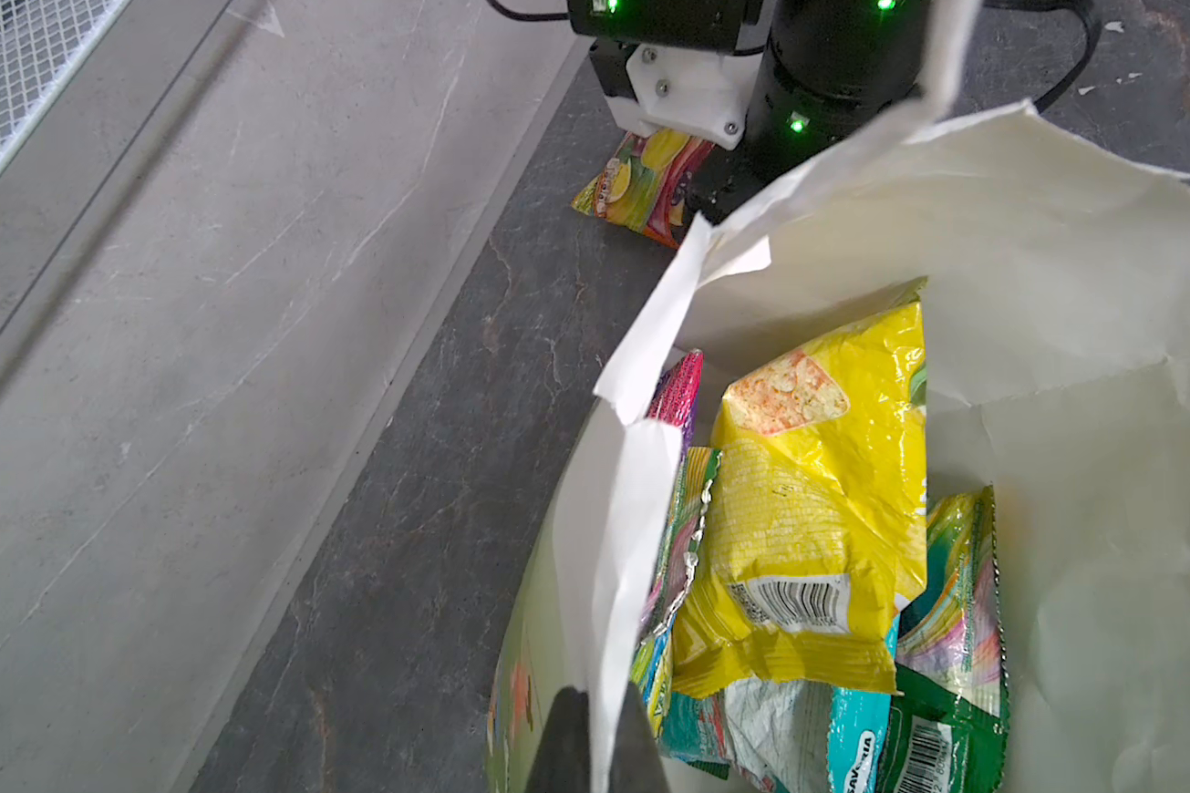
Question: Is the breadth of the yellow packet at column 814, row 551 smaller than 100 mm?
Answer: Yes

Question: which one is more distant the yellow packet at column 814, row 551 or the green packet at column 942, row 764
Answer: The green packet

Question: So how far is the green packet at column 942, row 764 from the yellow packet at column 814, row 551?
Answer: 11.5 cm

